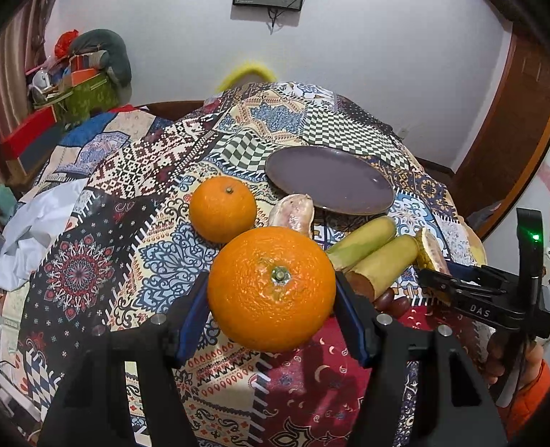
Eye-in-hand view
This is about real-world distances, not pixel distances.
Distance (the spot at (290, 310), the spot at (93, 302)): 20 cm
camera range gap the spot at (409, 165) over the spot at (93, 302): 30 cm
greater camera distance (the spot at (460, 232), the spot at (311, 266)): the spot at (460, 232)
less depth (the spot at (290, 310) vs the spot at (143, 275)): the spot at (290, 310)
